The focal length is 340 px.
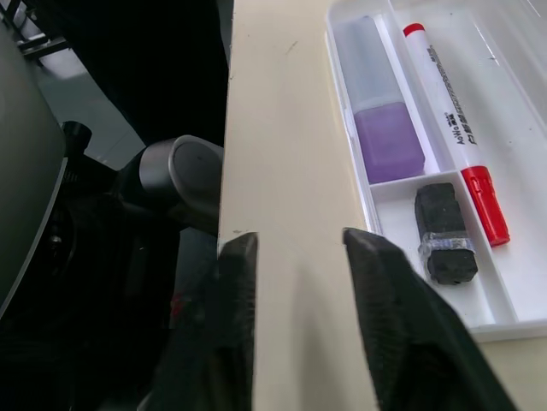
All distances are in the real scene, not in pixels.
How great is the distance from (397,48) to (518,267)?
136 mm

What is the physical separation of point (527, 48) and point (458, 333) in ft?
0.60

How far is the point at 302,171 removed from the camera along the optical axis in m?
0.18

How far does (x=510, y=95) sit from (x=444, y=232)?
0.297 feet

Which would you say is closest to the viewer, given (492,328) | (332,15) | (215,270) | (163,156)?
(215,270)

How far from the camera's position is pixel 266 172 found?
18.4 cm

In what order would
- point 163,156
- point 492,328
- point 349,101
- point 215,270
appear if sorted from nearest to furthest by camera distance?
point 215,270
point 492,328
point 349,101
point 163,156

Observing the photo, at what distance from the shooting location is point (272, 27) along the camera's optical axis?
0.775 feet

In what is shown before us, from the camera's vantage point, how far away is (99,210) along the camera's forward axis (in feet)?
0.89

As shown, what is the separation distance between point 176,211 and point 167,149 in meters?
0.07

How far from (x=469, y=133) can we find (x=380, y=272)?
0.11 metres

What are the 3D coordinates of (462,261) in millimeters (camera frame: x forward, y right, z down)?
(125, 73, 20)

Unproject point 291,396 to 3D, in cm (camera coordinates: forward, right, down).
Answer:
(13.2, 0.9, 7.5)

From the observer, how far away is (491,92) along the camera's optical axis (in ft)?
0.56

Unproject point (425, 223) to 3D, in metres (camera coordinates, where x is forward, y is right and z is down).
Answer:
(0.138, 0.064, 0.007)

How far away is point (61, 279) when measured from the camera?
0.710 ft

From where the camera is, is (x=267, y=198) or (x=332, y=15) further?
(x=332, y=15)

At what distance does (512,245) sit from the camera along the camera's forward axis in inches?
5.42

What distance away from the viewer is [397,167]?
150 millimetres

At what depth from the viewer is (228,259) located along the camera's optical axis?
8.0cm

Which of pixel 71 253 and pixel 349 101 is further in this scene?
pixel 71 253

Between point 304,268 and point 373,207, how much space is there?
0.04m

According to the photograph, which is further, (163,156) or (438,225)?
(163,156)
